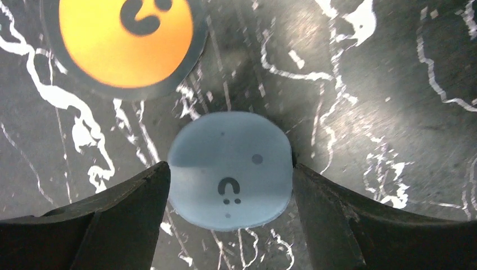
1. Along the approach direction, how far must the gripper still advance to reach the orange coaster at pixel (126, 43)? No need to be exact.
4 centimeters
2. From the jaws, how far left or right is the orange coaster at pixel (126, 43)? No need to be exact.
Left: 6 centimeters
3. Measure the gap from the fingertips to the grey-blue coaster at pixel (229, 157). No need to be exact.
1 centimeter
